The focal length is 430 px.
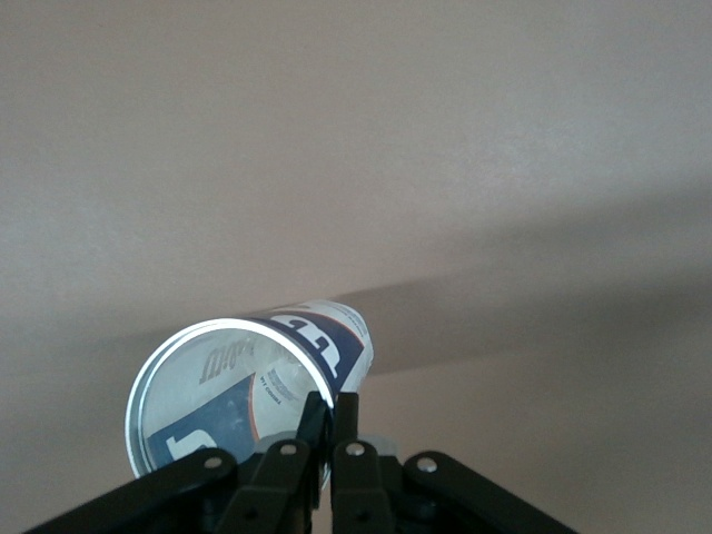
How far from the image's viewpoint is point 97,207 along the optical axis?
0.35 metres

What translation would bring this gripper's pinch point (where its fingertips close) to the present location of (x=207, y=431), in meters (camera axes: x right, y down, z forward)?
(-0.058, 0.009, 0.028)

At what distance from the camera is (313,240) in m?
0.37

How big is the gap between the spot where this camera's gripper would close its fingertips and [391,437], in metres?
0.25

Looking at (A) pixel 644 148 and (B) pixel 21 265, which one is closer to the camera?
(B) pixel 21 265

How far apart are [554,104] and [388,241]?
19.4cm

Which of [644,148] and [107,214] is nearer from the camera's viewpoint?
[107,214]

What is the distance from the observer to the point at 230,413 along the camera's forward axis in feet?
0.68

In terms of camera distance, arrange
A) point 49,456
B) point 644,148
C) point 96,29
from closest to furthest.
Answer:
1. point 96,29
2. point 49,456
3. point 644,148

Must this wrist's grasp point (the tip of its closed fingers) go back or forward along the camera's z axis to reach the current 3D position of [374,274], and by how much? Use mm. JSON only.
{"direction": "forward", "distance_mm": 215}

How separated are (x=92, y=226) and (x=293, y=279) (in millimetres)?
171

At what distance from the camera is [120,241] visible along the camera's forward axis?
359 millimetres

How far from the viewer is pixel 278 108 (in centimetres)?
36.2

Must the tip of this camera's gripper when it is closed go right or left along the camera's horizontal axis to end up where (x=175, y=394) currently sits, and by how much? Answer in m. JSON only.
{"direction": "left", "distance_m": 0.069}

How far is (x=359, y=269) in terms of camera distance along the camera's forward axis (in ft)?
1.24

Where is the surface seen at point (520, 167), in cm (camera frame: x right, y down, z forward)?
(14.4, -9.3, 38.4)

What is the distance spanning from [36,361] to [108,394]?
6.5 centimetres

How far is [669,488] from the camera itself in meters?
0.42

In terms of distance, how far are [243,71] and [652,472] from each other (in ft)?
1.75

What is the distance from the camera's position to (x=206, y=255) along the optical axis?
366mm

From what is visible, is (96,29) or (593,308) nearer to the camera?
(96,29)

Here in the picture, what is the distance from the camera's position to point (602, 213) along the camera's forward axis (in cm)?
39.5

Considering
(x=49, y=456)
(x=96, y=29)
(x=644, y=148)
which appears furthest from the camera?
(x=644, y=148)

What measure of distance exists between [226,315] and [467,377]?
0.22 meters

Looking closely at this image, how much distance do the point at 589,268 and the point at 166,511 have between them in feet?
1.31

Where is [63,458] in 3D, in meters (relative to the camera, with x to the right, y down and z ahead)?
(-0.255, 0.161, 0.369)

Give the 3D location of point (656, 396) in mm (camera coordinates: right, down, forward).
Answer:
(288, 121, 414)
